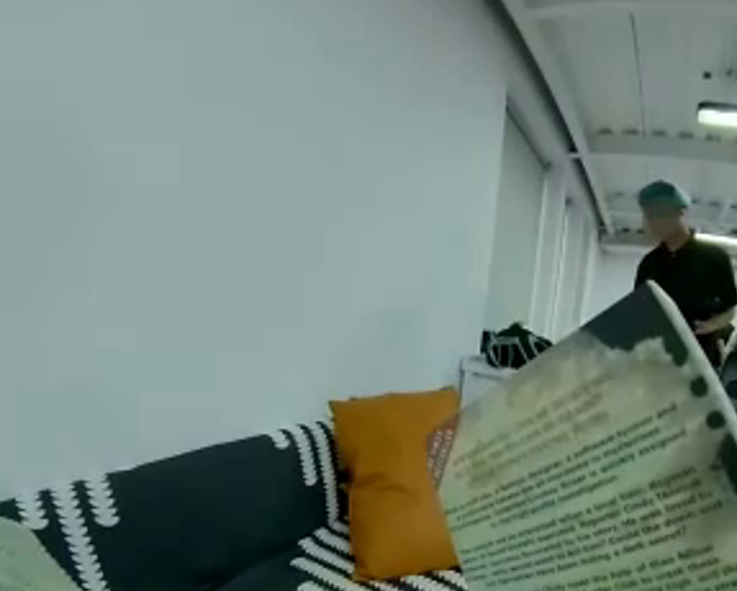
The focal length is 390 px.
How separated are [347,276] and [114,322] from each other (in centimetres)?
70.5

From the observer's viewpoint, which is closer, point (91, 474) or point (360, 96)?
point (91, 474)

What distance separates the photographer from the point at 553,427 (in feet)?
0.561

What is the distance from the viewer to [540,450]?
0.172 meters

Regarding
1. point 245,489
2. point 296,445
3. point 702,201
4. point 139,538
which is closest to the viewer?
point 139,538

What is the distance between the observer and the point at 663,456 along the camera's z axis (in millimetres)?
126

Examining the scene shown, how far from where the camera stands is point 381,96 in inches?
55.03

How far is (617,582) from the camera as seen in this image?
12.0 centimetres

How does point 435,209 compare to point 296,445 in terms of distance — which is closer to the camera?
point 296,445

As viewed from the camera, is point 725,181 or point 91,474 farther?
point 725,181

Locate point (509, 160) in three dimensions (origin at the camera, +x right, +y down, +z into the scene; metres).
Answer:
(1.022, -1.061, 2.909)

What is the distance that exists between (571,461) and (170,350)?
861mm

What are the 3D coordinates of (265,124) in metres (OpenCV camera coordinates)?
(-0.266, -0.449, 1.040)

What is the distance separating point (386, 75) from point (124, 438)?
4.528 feet

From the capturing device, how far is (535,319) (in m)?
3.569

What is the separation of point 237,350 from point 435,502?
61.7 centimetres

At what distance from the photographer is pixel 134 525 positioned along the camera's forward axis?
0.635 meters

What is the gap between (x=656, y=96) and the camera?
8.500ft

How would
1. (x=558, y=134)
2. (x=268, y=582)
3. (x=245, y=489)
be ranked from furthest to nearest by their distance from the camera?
(x=558, y=134) → (x=245, y=489) → (x=268, y=582)

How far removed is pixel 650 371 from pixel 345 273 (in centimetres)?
115.0

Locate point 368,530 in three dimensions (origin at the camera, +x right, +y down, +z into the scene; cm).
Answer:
(-1.3, 54.7, 80.1)

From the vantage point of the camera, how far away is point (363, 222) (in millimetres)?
1341

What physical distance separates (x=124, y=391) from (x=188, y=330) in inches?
7.69
